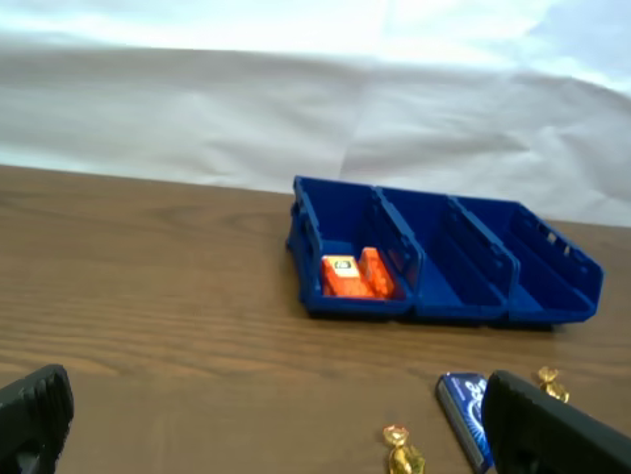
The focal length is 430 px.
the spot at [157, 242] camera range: 47 cm
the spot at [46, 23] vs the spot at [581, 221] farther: the spot at [581, 221]
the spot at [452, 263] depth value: 51 cm
